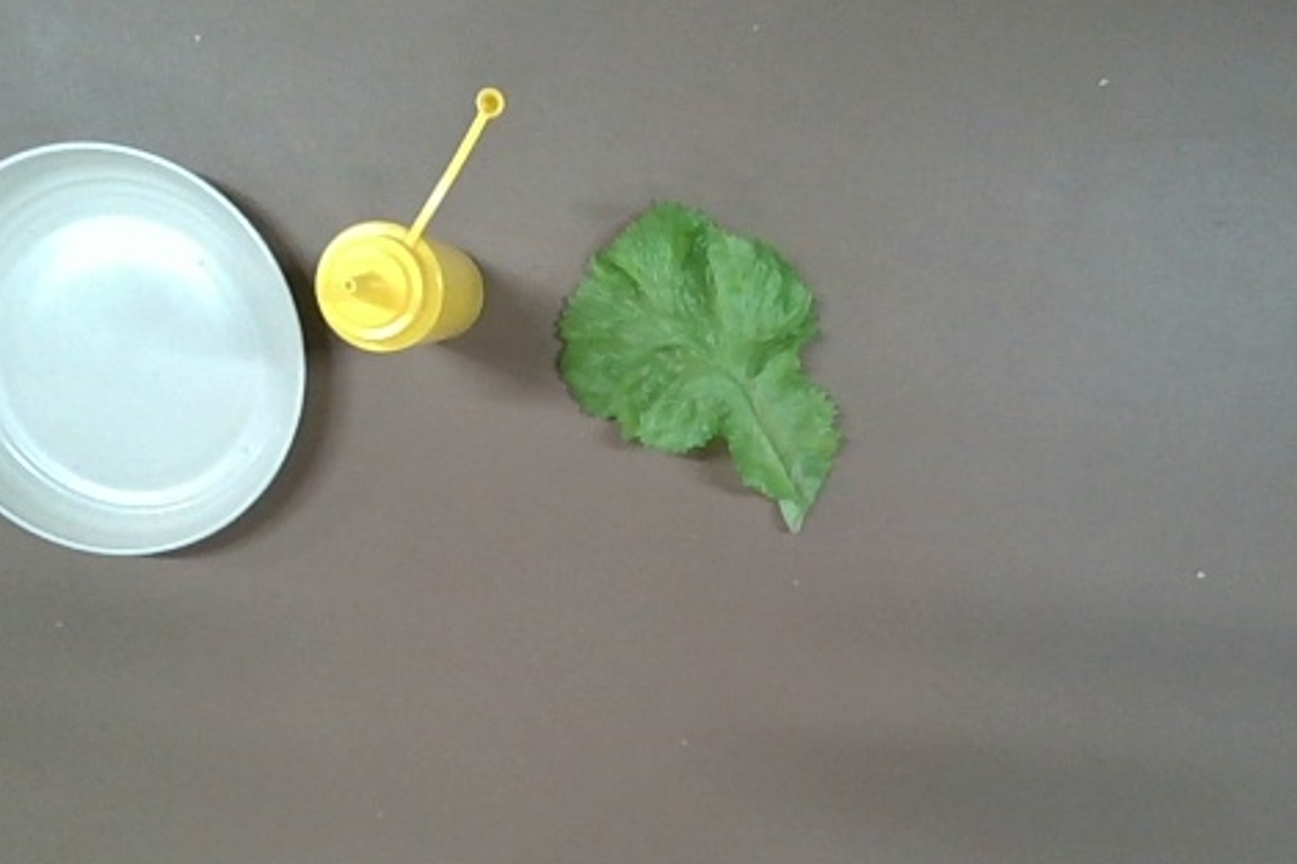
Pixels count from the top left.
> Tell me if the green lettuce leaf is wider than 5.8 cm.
yes
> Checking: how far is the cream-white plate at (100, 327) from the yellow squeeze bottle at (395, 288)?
About 23.4 cm.
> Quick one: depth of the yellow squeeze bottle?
The camera is 38.4 cm from the yellow squeeze bottle.
